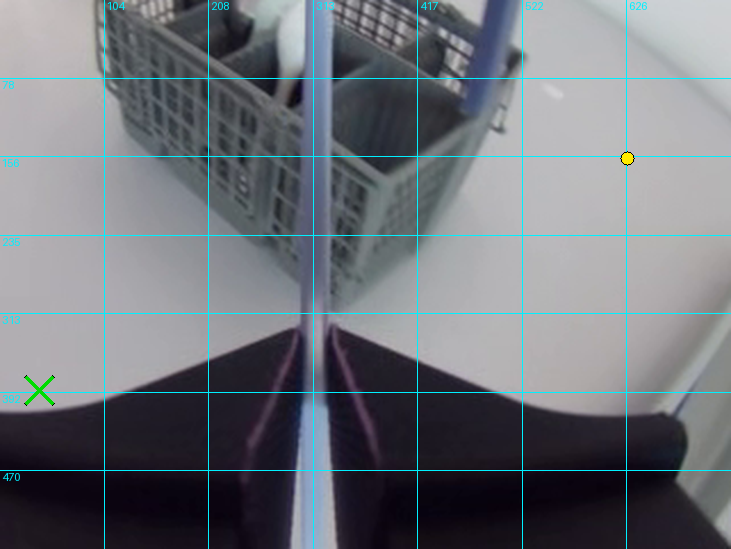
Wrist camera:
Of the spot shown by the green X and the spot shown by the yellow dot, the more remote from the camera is the spot shown by the yellow dot.
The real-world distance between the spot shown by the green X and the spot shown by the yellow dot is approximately 19 inches.
